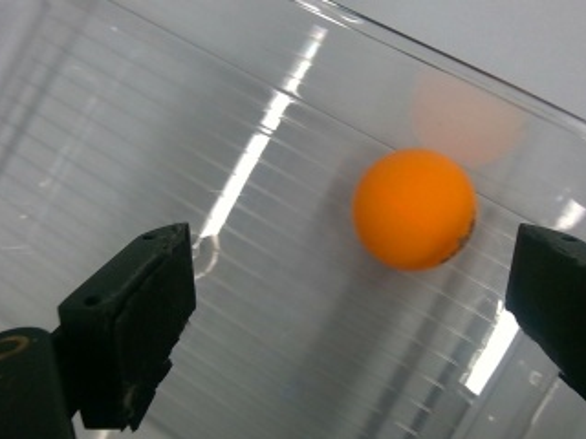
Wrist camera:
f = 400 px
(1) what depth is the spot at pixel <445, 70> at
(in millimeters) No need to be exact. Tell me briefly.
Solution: Approximately 160 millimeters.
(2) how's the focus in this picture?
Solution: a bit soft and blurry
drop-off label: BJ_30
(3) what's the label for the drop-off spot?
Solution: the drop-off label is BJ_30.
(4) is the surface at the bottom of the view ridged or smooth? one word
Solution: ridged
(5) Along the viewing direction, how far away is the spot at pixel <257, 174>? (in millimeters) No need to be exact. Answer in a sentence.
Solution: It's about 172 millimeters away.
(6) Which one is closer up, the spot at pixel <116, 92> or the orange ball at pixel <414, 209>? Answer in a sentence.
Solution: The orange ball at pixel <414, 209> is in front.
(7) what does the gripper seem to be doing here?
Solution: reaching to pick up a ball
